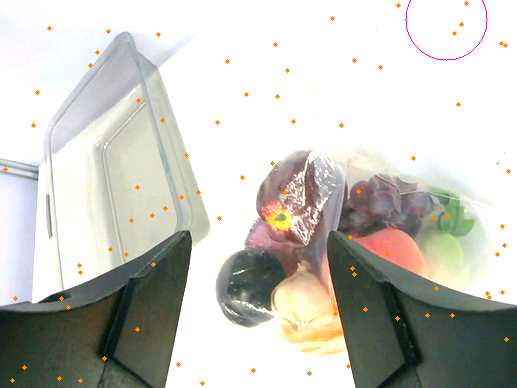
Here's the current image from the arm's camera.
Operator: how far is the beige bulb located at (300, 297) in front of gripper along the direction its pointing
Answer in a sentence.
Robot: Counting only the direction the gripper points, the beige bulb located at (300, 297) is ahead of the jaw tips by 1.2 centimetres.
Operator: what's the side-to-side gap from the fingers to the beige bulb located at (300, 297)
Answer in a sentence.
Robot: The left/right displacement of the beige bulb located at (300, 297) relative to the tool tip is 3.1 centimetres to the right.
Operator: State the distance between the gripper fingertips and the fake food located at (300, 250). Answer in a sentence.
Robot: The distance from the fingertips to the fake food located at (300, 250) is 11.0 centimetres.
